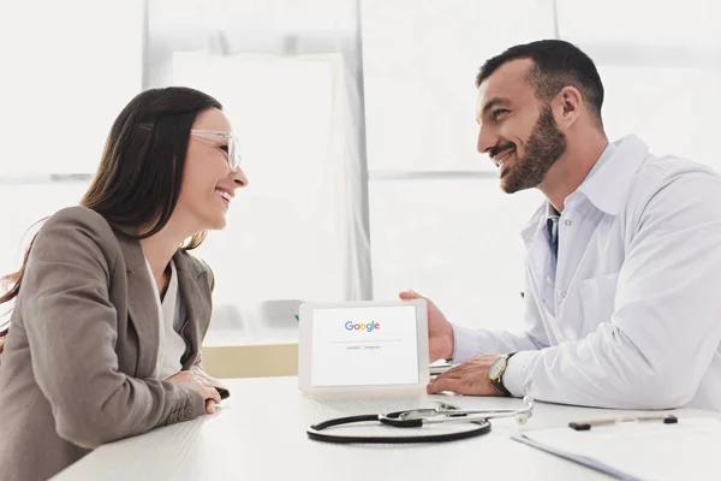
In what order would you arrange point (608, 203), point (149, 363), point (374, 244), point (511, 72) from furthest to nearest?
point (374, 244)
point (511, 72)
point (608, 203)
point (149, 363)

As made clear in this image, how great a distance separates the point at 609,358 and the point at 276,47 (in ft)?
6.74

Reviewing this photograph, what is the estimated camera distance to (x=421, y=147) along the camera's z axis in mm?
2809

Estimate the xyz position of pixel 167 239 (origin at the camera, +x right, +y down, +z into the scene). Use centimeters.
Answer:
(-43, 0, 148)

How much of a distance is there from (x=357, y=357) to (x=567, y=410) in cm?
42

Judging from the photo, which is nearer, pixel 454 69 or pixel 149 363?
pixel 149 363

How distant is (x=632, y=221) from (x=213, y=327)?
1702mm

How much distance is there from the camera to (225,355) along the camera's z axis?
244cm

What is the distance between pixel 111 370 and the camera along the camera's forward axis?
993mm

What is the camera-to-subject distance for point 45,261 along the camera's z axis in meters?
1.09

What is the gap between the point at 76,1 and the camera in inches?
108

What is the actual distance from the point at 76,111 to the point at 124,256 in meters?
1.69

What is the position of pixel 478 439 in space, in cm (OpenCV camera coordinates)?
(14, 24, 81)

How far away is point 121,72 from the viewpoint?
2.71m

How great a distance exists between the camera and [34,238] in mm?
1184

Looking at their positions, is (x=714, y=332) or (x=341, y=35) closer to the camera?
(x=714, y=332)

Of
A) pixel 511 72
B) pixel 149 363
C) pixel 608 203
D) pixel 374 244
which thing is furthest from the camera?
pixel 374 244

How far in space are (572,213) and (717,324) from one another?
18.0 inches

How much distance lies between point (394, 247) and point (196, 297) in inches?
51.7

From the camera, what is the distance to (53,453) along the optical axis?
3.66 ft

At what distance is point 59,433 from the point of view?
100 cm

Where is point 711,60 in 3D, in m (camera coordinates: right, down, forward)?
(1.61, -0.82, 3.05)

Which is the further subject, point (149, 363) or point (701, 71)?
point (701, 71)
